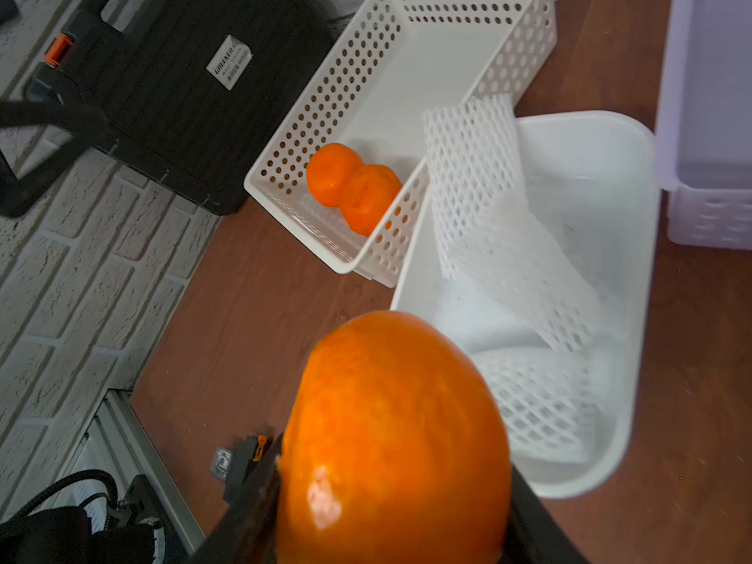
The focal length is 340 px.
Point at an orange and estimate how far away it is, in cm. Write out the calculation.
Position in the image: (333, 162)
Edges: (315, 197), (346, 146)
Size in the image = sqrt((346 - 315)**2 + (197 - 146)**2) = 60 px
Actual size ~ 7.0 cm
Distance = focal length * actual size / size in the image = 340 * 7.0 / 60 = 39.7 cm
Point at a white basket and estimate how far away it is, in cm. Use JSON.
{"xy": [427, 49], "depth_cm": 46.9}
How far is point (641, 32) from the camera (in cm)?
31.5
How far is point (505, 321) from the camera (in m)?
0.283
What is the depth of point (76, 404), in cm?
57.3
